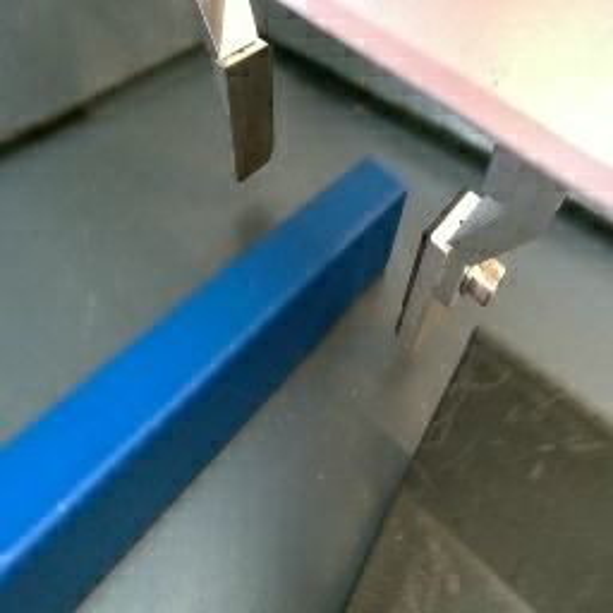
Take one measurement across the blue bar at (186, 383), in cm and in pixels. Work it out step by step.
Real size ~ 3.6 cm
Edges: (141, 341), (236, 429)
Apparent size = sqrt((236 - 141)**2 + (429 - 341)**2) = 129 px
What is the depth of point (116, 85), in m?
0.206
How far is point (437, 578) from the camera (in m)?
0.096
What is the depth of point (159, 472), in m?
0.094
